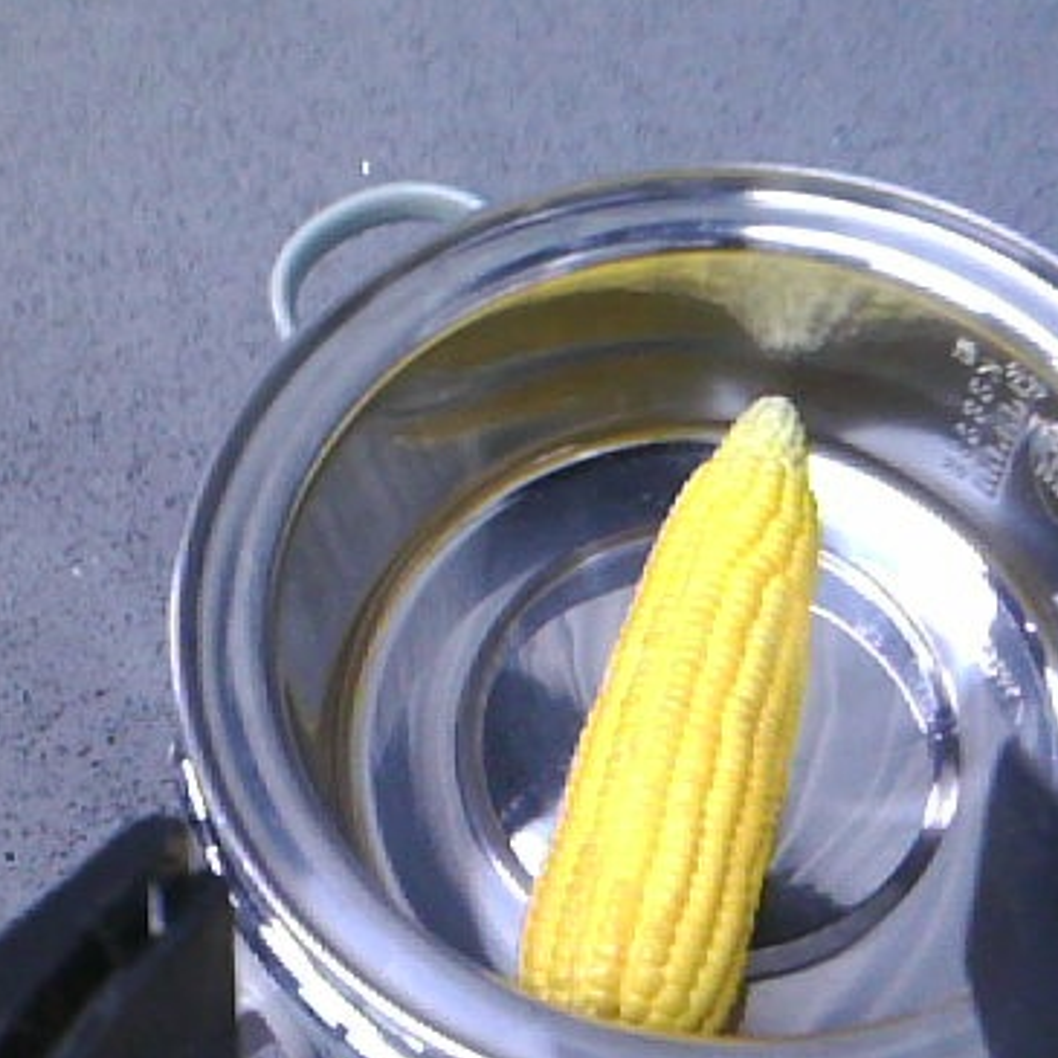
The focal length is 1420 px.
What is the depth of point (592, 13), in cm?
62.2
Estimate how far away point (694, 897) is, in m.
0.30
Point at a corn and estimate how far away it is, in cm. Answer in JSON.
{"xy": [647, 891], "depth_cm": 30.2}
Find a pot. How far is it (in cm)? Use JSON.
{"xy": [442, 485], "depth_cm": 39.1}
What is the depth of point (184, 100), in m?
0.60
